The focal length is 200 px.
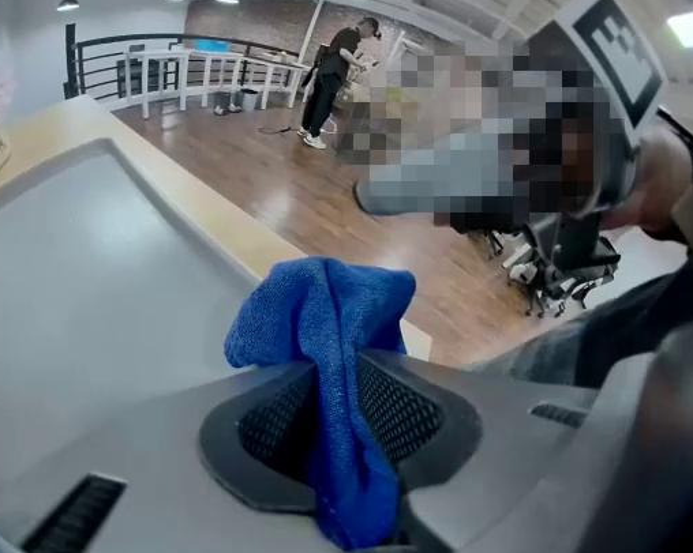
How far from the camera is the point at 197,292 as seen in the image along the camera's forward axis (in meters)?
0.121

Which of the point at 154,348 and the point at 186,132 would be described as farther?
the point at 186,132

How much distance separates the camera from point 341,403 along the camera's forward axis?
9.6cm

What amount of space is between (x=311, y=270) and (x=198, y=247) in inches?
3.79

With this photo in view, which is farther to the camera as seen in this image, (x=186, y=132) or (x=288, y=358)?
(x=186, y=132)

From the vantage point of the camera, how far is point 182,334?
0.342 ft

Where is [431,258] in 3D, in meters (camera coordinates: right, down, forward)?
(0.752, -0.152, 1.753)

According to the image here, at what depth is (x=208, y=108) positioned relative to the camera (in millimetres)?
1854

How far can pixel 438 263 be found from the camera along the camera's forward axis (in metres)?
1.750

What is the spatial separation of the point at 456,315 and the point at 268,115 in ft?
11.075

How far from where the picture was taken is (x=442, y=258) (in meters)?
1.831

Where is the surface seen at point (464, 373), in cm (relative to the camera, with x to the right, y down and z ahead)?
(4.6, 3.9, 7.3)

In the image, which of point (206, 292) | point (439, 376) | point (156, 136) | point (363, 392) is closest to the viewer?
point (439, 376)

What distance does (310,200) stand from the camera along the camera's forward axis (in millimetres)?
1523

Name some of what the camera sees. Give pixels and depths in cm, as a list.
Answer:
- cloth (323, 316): 10.5 cm

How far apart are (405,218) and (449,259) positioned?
58.0 cm

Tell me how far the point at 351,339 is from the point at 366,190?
8.0cm

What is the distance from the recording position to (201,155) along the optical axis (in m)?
1.318
